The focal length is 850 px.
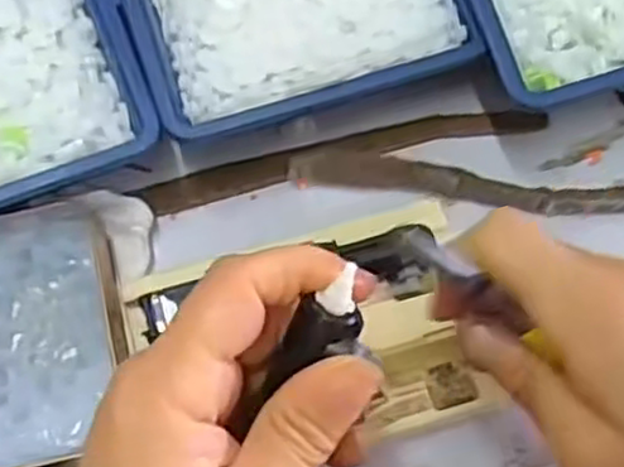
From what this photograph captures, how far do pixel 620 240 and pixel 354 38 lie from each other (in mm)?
144

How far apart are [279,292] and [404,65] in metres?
0.165

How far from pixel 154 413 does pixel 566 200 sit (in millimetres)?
229

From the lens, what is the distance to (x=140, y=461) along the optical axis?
0.662 ft

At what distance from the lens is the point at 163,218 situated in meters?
0.380

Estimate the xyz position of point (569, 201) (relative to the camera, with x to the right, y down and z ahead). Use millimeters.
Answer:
(110, -14, 371)

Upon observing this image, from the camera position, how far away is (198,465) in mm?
206

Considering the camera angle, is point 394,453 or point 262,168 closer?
point 394,453

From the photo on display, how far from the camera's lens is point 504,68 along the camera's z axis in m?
0.346

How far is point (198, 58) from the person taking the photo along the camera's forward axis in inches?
14.16

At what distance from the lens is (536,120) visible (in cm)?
40.0

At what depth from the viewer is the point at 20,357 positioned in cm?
34.8

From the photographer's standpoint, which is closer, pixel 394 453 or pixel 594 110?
pixel 394 453

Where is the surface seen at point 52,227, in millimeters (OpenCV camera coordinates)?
(-111, -2, 360)

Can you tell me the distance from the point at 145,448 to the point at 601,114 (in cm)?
29.0

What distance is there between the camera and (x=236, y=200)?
387 mm

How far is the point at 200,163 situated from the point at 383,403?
13.9 centimetres

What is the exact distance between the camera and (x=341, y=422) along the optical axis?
21.8 cm

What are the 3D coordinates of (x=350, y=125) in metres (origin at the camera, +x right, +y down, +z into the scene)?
(0.018, -0.051, 0.400)

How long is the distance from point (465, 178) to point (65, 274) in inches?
7.08
